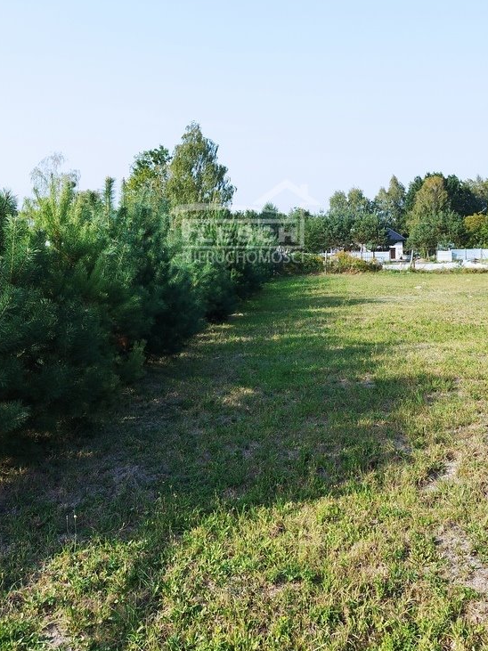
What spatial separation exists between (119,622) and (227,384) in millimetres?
3599

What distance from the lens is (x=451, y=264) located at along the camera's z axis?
34.1 meters

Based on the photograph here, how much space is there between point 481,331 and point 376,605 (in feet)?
22.0

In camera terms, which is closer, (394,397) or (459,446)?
(459,446)

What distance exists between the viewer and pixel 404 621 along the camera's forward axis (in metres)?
2.11

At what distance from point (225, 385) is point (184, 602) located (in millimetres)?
3465

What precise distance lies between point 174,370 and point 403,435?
3361mm

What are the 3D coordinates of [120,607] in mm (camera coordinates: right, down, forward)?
(-493, 1125, 2278)

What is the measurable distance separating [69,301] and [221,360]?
3.49 meters

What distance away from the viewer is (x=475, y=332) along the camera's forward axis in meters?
8.01

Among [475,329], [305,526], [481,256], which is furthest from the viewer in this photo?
[481,256]

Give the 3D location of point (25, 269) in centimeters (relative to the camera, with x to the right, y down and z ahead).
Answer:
(-137, -36, 335)

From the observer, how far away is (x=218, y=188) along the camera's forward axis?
30.0 meters

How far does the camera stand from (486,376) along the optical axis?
17.7ft

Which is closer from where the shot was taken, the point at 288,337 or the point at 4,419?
the point at 4,419

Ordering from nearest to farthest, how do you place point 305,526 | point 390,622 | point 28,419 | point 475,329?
point 390,622 → point 305,526 → point 28,419 → point 475,329

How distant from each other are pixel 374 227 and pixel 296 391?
4743 centimetres

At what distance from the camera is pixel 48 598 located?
2360 mm

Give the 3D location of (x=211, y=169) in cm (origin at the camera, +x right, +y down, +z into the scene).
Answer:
(-187, -898, 3001)

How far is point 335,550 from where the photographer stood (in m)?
2.57

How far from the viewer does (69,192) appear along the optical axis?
4460 millimetres

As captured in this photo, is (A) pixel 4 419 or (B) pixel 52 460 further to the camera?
(B) pixel 52 460

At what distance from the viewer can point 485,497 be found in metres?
3.04
